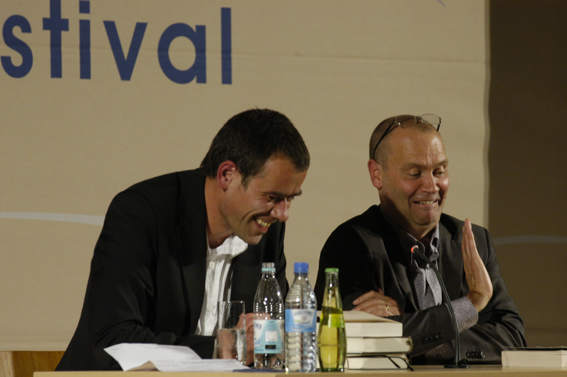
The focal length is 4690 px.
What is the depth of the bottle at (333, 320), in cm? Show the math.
Opposite edges: (332, 268), (331, 371)
Real span across the view ≈ 21.5 cm
Apparent span = √((332 - 331)² + (371 - 268)²) = 103 px
Distance = focal length × real span / apparent span = 4690 × 21.5 / 103 = 979.0 cm
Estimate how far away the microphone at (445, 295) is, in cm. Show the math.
Opposite edges: (417, 246), (452, 368)
Real span across the view ≈ 26.8 cm
Apparent span = √((452 - 417)² + (368 - 246)²) = 127 px
Distance = focal length × real span / apparent span = 4690 × 26.8 / 127 = 989.7 cm
